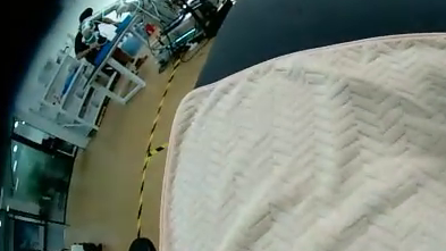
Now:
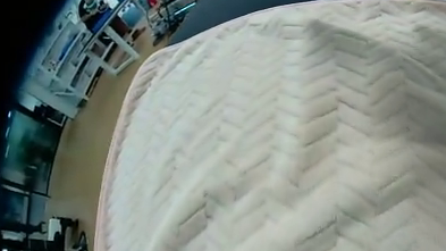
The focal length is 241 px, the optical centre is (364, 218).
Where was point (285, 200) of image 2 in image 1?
[331, 203]
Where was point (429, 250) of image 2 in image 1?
[429, 228]
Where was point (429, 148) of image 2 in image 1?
[423, 160]
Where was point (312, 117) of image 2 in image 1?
[343, 146]
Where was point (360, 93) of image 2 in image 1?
[373, 126]
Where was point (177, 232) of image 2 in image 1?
[247, 233]
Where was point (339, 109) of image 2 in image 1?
[360, 139]
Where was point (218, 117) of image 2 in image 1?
[269, 148]
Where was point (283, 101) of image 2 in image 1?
[318, 135]
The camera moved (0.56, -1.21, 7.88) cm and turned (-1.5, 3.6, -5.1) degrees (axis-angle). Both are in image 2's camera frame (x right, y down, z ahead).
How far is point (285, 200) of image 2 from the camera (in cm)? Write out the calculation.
Same point in image 1: (331, 203)
Lens distortion: small
With the camera's turn undone = (331, 203) rotated by (1.5, -3.6, 5.1) degrees = (317, 193)
Shift in x = 317 - 285 = 32 px
Pixels from centre = 317 - 364 = -47 px
Depth = (focal length * move right - pixels from centre * move ahead) / shift = (241 * 0.56 - (-47) * 7.88) / 32 = (134.96 - (-370.36)) / 32 = 505.32 / 32 = 15.8 cm
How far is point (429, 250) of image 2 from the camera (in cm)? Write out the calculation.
Same point in image 1: (429, 228)
Lens distortion: small
With the camera's turn undone = (429, 228) rotated by (1.5, -3.6, 5.1) degrees = (412, 227)
Shift in y = 227 - 250 = -23 px
Pixels from centre = 227 - 218 = 9 px
Depth = (focal length * move down - pixels from centre * move ahead) / shift = (241 * (-1.21) - 9 * 7.88) / (-23) = (-291.61 - 70.92) / (-23) = -362.53 / (-23) = 15.8 cm
